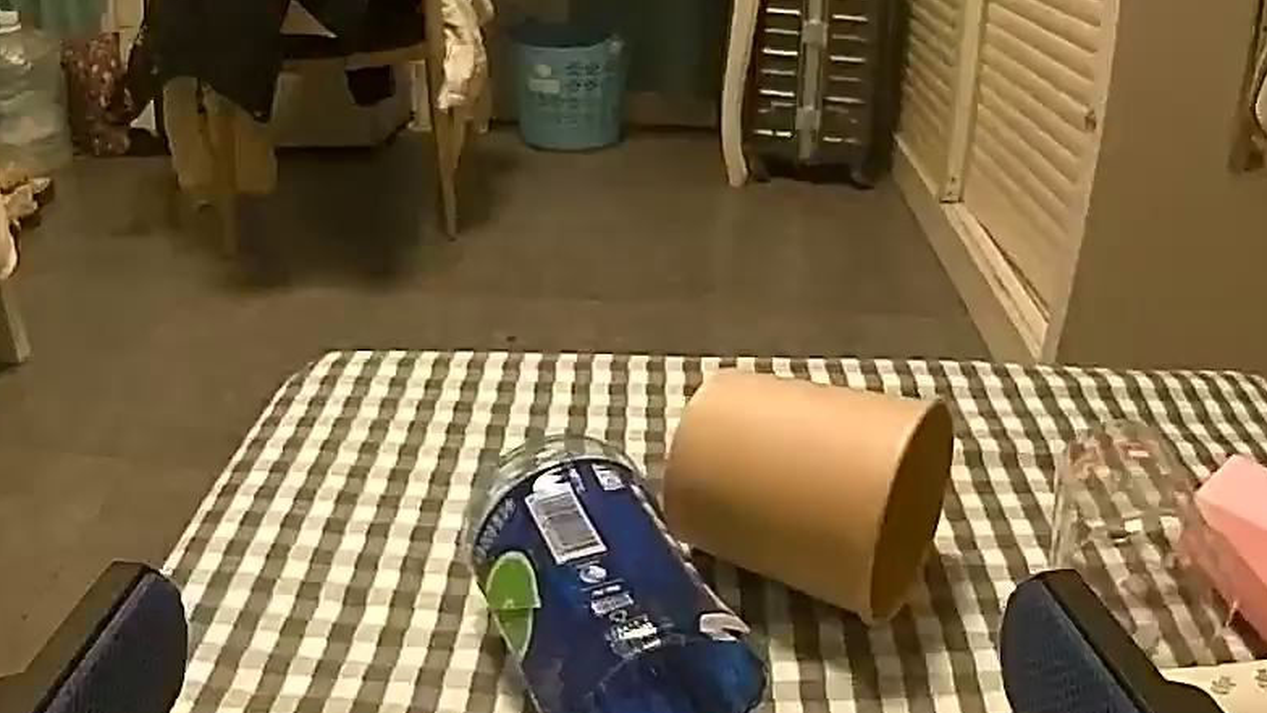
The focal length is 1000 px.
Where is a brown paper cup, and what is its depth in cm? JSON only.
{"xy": [812, 487], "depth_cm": 32.9}
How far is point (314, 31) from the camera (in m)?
1.603
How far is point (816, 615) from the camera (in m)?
0.359
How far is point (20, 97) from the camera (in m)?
2.360
